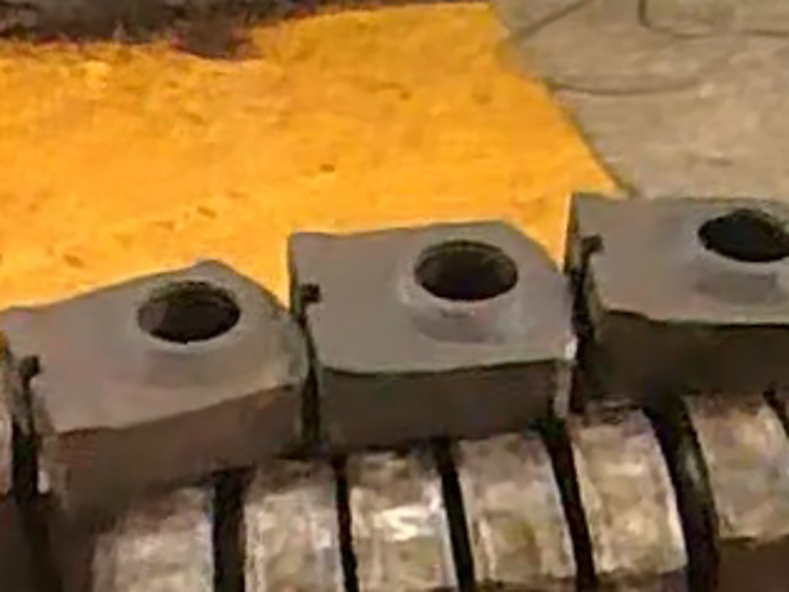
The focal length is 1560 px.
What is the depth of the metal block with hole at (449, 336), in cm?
111.4
